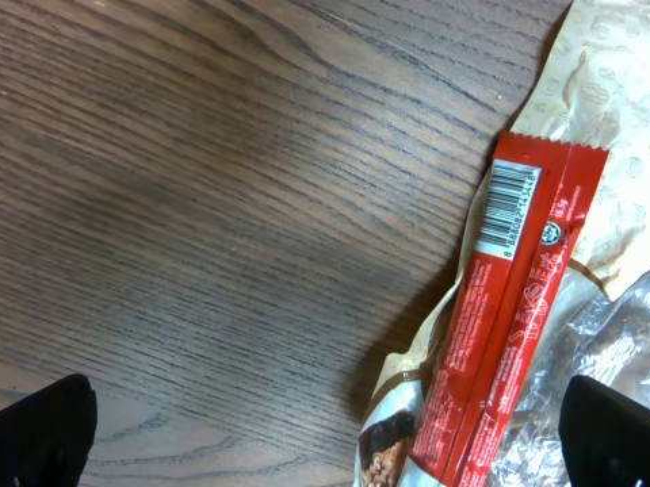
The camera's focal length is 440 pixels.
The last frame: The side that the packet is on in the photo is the right.
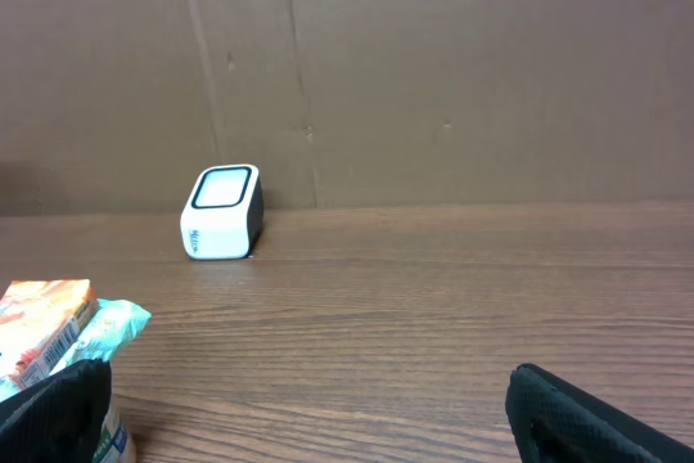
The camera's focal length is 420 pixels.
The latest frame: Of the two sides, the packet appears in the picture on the left.
